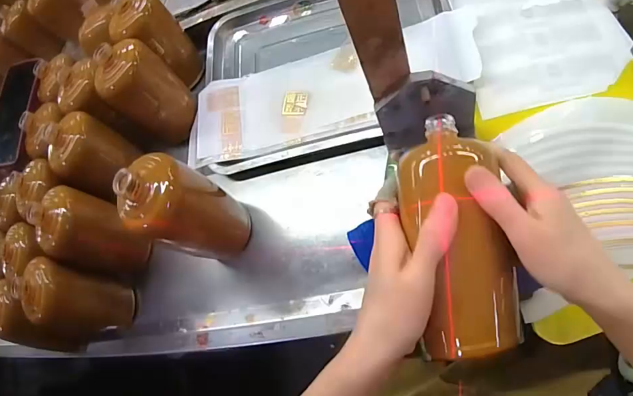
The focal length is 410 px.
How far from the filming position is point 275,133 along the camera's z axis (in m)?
0.52

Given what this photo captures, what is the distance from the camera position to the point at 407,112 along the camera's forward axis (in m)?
0.40

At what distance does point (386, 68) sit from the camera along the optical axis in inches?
13.16

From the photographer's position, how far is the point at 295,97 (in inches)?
20.58

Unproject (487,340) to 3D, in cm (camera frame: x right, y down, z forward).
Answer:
(12.4, 10.7, 27.5)

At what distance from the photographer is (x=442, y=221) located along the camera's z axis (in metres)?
0.27

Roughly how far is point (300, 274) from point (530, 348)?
29.6 centimetres

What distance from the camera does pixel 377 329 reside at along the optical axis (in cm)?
27.3

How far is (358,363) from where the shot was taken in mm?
275

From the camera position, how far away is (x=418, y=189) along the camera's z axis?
30.7 centimetres

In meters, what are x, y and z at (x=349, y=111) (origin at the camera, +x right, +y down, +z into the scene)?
(0.038, -0.106, 0.500)

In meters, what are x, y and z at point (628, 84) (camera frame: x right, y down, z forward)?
(0.371, -0.148, 0.384)

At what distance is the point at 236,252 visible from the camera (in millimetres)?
498
